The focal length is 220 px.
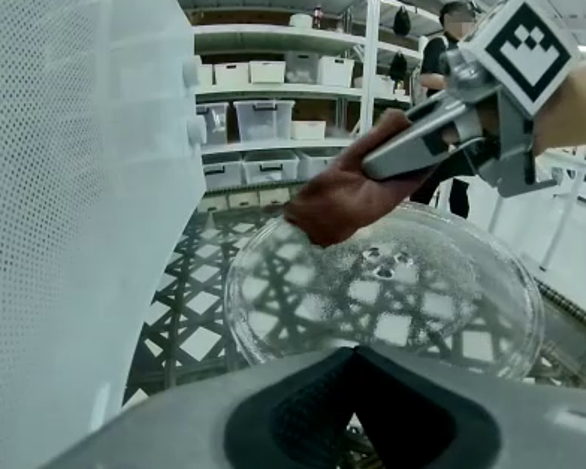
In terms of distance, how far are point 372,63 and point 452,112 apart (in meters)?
1.922

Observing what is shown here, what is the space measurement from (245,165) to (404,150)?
1.638 m

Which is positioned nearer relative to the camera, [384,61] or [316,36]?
[316,36]

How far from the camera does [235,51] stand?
5.742ft

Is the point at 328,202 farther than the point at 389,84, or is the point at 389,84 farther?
the point at 389,84

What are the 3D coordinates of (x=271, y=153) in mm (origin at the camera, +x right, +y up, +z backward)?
(-188, 652, -1808)

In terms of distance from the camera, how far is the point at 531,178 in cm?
12.4

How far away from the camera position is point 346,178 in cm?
18.5

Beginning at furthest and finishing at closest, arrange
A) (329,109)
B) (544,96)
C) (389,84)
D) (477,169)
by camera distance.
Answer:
(329,109)
(389,84)
(477,169)
(544,96)

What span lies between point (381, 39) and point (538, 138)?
277.5 cm

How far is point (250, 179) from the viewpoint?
174.9 cm

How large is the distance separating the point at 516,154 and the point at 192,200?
0.336 metres

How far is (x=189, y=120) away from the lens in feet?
0.911

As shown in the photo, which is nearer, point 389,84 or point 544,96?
point 544,96

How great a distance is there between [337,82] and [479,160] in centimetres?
177.1

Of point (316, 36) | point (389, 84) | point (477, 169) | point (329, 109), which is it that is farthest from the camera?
point (329, 109)

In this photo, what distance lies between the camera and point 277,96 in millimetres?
1758

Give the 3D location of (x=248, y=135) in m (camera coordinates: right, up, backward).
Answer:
(-0.341, 0.721, -1.625)

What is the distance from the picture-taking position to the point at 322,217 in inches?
7.51

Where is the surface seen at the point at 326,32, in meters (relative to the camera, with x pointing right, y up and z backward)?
(0.157, 1.483, -1.332)

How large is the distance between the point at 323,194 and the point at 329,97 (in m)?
2.300

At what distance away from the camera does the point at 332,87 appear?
5.024 feet

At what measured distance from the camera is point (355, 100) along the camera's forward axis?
2102mm
